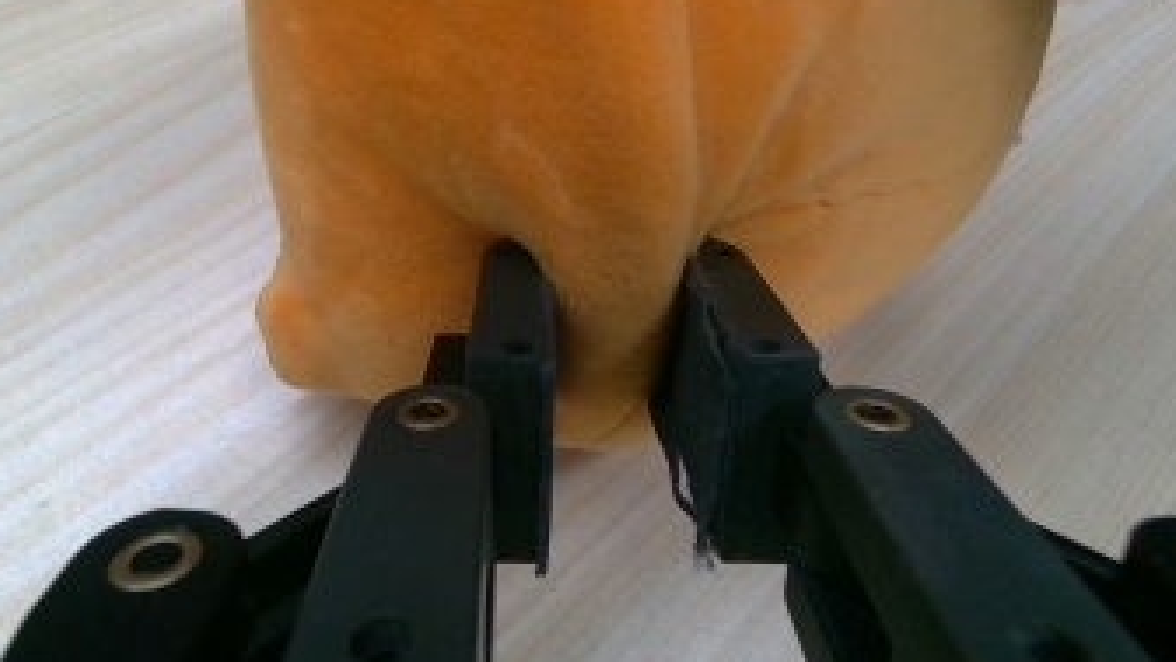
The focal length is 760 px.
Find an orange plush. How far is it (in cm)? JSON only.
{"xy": [617, 50], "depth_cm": 8.9}
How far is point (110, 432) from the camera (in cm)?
14.4
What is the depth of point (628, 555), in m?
0.14
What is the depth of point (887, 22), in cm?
10.3
